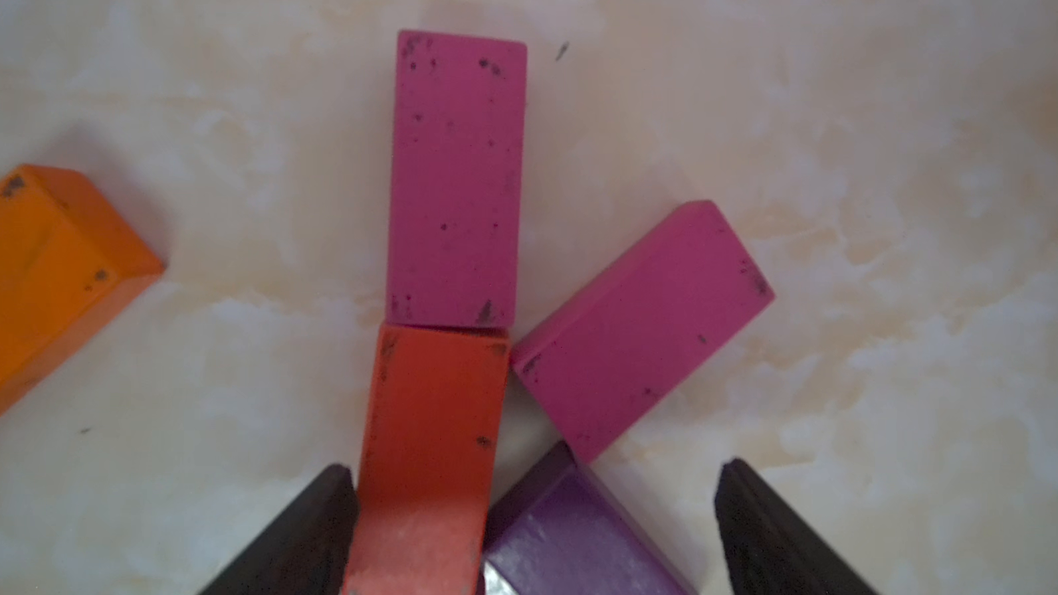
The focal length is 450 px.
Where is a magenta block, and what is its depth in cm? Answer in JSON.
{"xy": [457, 179], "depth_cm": 10.0}
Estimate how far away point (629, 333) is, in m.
0.11
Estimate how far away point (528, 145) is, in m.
0.12
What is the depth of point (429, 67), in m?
0.10
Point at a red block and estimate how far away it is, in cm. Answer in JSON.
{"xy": [428, 456], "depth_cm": 10.2}
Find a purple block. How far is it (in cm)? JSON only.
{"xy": [587, 560], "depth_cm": 10.6}
